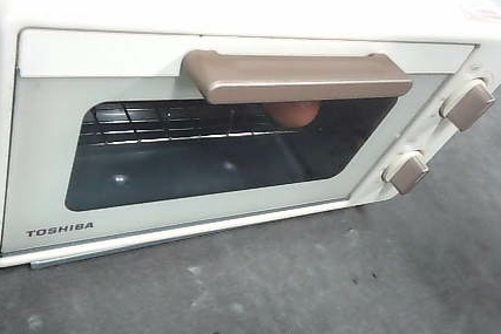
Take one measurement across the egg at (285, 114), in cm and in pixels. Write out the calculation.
Actual size ~ 2.9 cm
Edge pixels: (269, 114), (317, 114)
Apparent size = 317 - 269 = 48 px
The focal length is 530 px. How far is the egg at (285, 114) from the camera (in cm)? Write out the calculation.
Distance from the camera = focal length * actual size / apparent size = 530 * 2.9 / 48 = 32.0 cm
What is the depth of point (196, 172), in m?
0.453
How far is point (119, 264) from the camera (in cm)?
39.0
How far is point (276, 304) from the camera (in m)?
0.416
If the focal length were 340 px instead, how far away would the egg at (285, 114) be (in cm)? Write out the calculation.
Distance from the camera = focal length * actual size / apparent size = 340 * 2.9 / 48 = 20.5 cm
